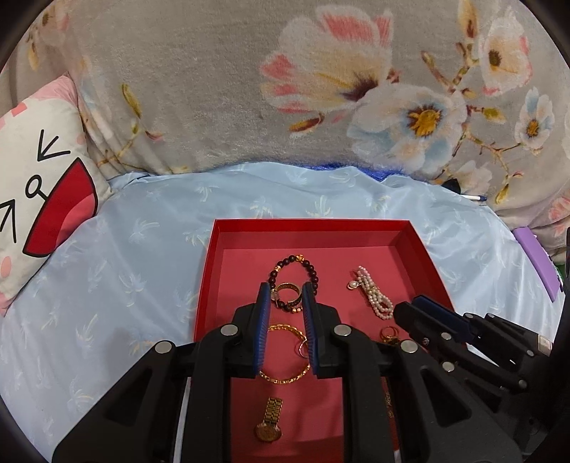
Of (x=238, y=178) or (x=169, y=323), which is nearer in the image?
(x=169, y=323)

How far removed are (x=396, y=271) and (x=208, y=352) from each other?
256 millimetres

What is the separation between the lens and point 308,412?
142 millimetres

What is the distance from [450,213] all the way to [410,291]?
187mm

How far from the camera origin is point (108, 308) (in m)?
0.18

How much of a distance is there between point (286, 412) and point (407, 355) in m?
0.15

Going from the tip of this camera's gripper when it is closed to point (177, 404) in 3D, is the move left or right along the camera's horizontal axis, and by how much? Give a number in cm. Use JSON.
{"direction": "left", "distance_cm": 3.6}

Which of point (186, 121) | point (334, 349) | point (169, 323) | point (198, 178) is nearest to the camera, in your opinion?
point (334, 349)

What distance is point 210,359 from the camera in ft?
0.20

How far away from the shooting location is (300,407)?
0.14 metres

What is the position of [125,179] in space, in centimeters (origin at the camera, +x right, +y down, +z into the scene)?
(-31.9, -10.3, 34.6)

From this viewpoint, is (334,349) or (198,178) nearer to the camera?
(334,349)

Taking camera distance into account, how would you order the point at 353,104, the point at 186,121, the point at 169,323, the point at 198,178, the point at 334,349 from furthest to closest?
the point at 198,178 → the point at 186,121 → the point at 353,104 → the point at 169,323 → the point at 334,349

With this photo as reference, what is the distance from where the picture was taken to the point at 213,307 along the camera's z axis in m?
0.20

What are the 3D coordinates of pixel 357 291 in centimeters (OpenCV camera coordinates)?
(8.2, 6.9, 23.3)

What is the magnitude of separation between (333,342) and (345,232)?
197 millimetres

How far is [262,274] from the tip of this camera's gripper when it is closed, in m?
0.12

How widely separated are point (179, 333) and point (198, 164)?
0.29 metres

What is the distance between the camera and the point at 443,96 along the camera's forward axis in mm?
225

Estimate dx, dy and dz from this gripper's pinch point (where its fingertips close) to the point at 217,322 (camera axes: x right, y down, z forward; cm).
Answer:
(-6.7, 5.6, 6.7)

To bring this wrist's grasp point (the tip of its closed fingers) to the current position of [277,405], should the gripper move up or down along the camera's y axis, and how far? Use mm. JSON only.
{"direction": "down", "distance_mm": 103}

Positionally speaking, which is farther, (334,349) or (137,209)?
(137,209)

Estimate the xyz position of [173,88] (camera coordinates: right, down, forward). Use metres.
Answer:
(-0.166, -0.211, 0.243)

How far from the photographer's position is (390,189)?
0.986ft

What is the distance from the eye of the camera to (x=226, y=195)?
31.1 cm

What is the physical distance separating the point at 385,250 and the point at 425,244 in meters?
0.07

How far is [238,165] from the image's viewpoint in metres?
0.37
